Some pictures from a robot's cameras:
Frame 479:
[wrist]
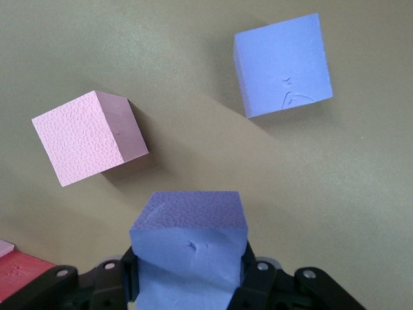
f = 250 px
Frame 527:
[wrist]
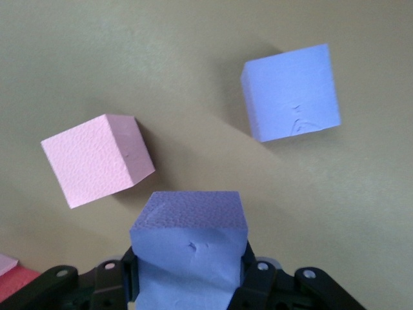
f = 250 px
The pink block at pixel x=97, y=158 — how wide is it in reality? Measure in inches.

3.2 in.

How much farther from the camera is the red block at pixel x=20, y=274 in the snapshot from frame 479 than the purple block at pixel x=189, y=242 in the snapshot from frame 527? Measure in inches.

5.4 in.

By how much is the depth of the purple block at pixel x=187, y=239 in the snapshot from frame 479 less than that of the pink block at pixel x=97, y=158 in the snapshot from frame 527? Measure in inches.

2.8 in.

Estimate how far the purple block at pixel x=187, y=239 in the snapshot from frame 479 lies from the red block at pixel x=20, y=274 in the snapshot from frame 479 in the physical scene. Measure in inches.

9.5 in.

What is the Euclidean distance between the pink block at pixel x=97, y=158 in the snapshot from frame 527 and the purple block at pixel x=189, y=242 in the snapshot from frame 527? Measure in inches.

4.6 in.

